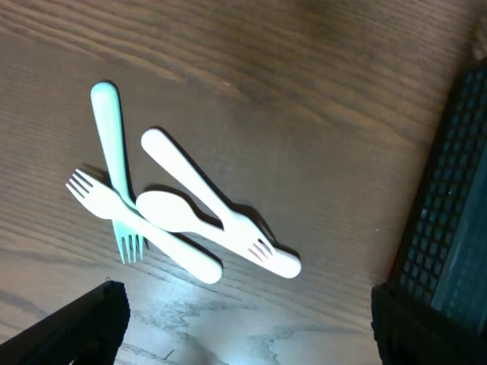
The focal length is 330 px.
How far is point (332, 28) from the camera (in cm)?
29.7
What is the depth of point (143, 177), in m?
0.300
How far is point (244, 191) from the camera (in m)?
0.304
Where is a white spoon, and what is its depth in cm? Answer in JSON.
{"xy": [165, 209], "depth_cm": 29.3}
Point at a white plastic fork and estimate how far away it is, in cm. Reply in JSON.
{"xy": [245, 233], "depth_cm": 29.0}
